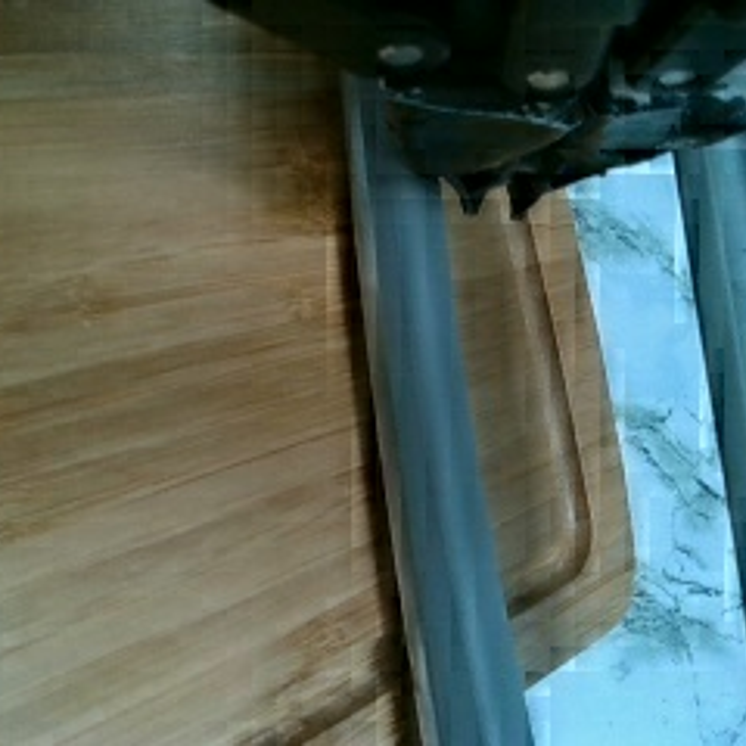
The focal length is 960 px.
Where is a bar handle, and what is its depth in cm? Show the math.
Position in the image: (430, 467)
Endpoints: (378, 419), (470, 405)
Apparent size = √((470 - 378)² + (419 - 405)²) = 93 px
Actual size ≈ 1.7 cm
Depth = focal length × actual size / apparent size = 960 × 1.7 / 93 = 17.5 cm
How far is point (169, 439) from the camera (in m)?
0.156
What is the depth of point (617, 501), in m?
0.224
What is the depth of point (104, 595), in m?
0.145
